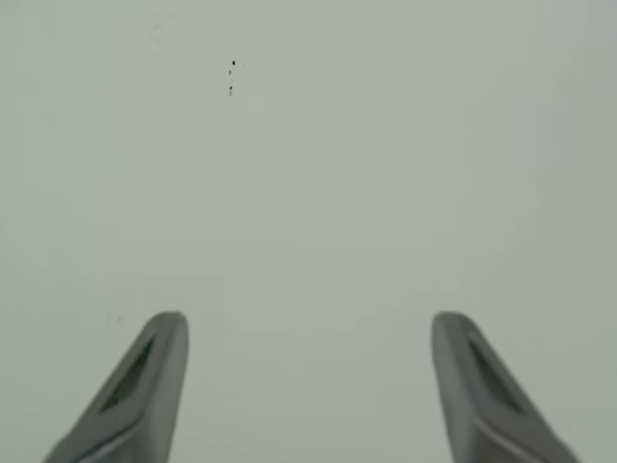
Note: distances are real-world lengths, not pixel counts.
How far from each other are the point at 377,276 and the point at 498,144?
0.557 ft

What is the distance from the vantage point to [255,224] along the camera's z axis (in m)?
0.618

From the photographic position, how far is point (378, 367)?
23.10 inches

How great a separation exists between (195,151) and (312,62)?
14.7 cm

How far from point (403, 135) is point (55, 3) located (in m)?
0.396

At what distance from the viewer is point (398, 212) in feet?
1.972

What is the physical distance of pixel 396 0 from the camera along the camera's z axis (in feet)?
2.024

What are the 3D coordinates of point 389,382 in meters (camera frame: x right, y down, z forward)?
(0.080, 0.147, 0.584)

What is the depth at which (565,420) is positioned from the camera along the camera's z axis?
55.9 cm

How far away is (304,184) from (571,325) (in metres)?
0.290

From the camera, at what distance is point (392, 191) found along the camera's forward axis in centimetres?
60.4

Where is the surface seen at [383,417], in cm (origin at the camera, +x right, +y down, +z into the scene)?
(7.4, 18.1, 58.1)

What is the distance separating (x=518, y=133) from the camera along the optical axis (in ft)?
1.942

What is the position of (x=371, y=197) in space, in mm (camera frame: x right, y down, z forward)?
(62, -33, 606)

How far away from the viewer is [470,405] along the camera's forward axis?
8.5 cm

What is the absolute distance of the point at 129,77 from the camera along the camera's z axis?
0.650 meters

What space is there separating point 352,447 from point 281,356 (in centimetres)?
11.3

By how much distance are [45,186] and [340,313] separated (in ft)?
1.121
